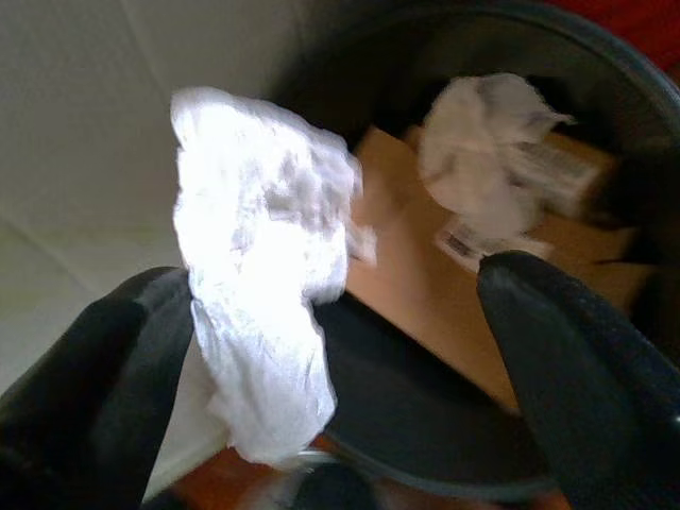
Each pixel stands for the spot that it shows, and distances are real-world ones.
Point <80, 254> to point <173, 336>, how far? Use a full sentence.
Going straight from point <80, 254> to point <173, 336> covers 205 millimetres.
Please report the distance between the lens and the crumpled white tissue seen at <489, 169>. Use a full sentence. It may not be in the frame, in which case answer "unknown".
Along the camera's viewing axis, the crumpled white tissue seen at <489, 169> is 280 millimetres out.
